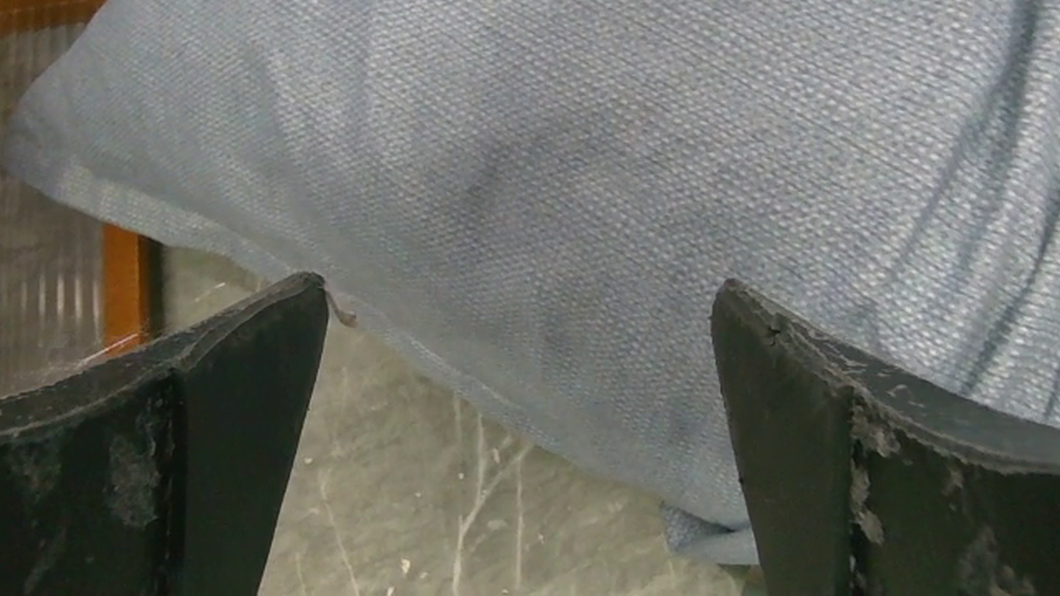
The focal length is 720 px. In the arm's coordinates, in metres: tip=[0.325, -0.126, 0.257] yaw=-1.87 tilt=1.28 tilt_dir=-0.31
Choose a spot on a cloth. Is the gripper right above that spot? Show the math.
Cloth: pixel (674, 50)
Spot straight below the gripper: (520, 366)
Error right in the picture ≈ 0.041 m
Error up in the picture ≈ 0.072 m
Picture right, in the arm's axes = (cos(yaw), sin(yaw)) = (cos(-1.87), sin(-1.87)) = (-0.295, -0.956)
Picture up, in the arm's axes = (-sin(yaw), cos(yaw)) = (0.956, -0.295)
Move = error right * picture right + error up * picture up = 0.041 * (-0.295, -0.956) + 0.072 * (0.956, -0.295) = (0.057, -0.060) m
Goal = tip + move = (0.325, -0.126) + (0.057, -0.060) = (0.382, -0.186) m
Distance to move = sqrt(0.057^2 + (-0.060)^2) = 0.083 m
Lined up (within 0.02 m)? 0.083 >= 0.02, so no
